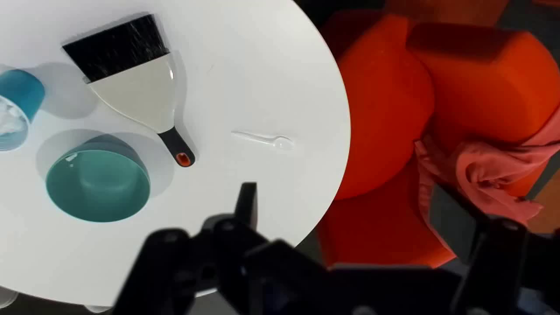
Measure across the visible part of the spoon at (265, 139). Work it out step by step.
Physical size ~ 13.5 cm
Edges: (235, 135), (294, 144)
Size in the image = sqrt((294 - 235)**2 + (144 - 135)**2) = 60 px
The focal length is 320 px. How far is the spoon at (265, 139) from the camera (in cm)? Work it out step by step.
Distance = focal length * physical size / size in the image = 320 * 13.5 / 60 = 72.0 cm
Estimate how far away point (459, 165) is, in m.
1.02
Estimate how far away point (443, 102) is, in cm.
108.9
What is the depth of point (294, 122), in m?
0.69
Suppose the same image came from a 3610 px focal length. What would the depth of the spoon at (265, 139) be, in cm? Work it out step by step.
Distance = focal length * physical size / size in the image = 3610 * 13.5 / 60 = 812.2 cm
